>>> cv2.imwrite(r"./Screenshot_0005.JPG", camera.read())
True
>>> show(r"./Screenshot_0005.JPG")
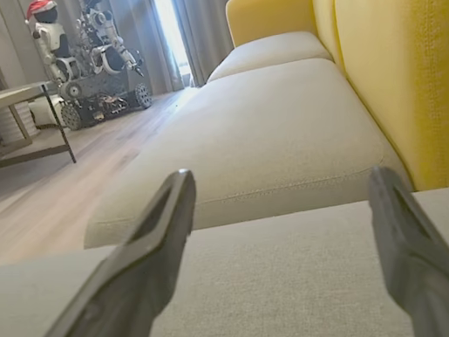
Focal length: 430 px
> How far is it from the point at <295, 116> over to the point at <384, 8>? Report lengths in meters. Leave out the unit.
0.31
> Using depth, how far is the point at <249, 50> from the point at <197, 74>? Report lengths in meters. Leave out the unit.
1.67
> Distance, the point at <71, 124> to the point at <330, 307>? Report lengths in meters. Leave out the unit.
3.46
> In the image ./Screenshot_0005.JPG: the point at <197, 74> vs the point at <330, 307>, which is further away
point at <197, 74>
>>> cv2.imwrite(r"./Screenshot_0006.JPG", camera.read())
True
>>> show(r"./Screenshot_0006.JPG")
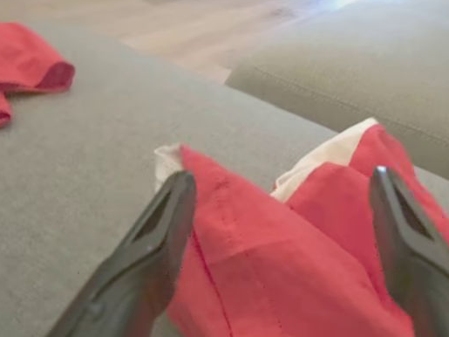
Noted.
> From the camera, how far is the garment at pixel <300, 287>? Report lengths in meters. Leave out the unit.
0.16
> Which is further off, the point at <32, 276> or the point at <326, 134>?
point at <326, 134>
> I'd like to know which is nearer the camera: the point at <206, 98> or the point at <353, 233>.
point at <353, 233>
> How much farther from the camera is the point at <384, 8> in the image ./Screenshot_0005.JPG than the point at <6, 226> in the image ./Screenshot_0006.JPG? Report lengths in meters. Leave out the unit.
0.41
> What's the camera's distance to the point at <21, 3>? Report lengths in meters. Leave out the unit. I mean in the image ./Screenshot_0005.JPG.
3.88
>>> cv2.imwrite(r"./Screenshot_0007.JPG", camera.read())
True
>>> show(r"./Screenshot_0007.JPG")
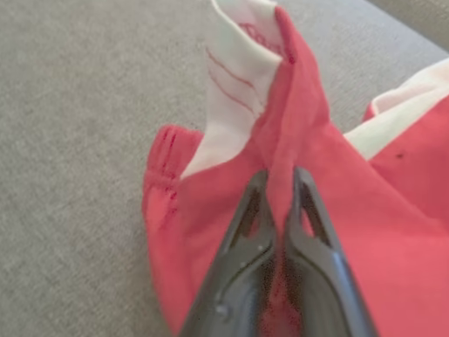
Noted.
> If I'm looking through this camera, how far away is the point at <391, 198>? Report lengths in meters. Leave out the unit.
0.11
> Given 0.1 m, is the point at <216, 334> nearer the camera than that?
Yes
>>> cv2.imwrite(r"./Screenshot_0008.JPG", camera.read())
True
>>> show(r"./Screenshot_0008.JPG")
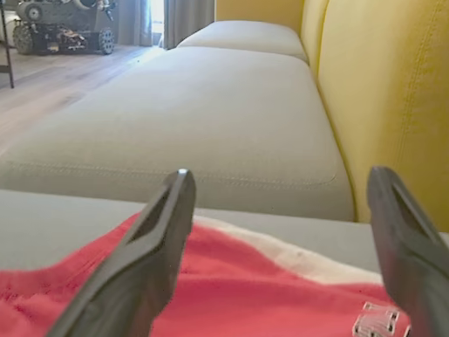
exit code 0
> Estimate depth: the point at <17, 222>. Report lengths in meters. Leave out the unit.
0.43
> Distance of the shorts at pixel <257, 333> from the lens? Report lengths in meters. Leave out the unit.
0.25
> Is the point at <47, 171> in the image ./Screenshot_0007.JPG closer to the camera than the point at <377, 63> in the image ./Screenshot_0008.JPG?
Yes
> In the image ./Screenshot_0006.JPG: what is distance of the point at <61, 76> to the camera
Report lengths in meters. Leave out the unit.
0.38
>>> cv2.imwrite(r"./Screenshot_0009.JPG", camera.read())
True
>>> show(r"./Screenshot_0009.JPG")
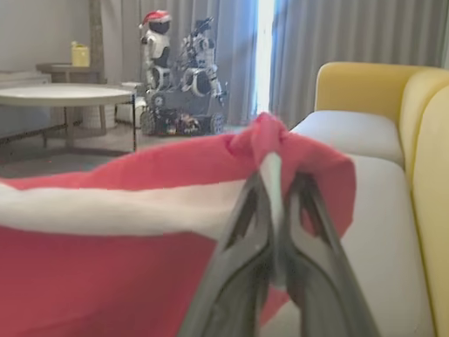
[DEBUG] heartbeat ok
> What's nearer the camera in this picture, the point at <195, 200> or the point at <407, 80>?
point at <195, 200>
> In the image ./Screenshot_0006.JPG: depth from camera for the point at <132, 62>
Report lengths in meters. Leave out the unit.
0.46
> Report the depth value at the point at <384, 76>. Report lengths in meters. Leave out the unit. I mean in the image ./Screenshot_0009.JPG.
2.72
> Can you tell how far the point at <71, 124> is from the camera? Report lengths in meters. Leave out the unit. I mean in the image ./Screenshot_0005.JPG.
3.51
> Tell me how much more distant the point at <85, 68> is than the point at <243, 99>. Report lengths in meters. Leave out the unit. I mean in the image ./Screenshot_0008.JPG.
1.97
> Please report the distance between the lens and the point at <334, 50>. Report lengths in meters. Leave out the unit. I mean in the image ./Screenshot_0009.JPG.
3.63
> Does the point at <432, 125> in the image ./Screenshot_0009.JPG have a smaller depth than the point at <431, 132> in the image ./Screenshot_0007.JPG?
No
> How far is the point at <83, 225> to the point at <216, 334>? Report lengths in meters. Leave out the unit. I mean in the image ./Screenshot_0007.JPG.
0.08
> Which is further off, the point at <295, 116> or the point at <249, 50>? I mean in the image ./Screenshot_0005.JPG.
point at <249, 50>
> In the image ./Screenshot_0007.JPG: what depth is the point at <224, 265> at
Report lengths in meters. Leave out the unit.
0.08
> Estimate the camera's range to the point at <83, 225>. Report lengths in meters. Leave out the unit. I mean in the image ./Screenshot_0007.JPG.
0.14
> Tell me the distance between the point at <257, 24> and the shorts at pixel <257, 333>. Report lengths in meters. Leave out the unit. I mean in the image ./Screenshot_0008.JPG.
2.50
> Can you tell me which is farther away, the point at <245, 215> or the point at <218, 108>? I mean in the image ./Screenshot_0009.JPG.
point at <218, 108>
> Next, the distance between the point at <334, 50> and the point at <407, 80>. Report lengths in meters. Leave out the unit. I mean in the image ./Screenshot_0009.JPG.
1.13
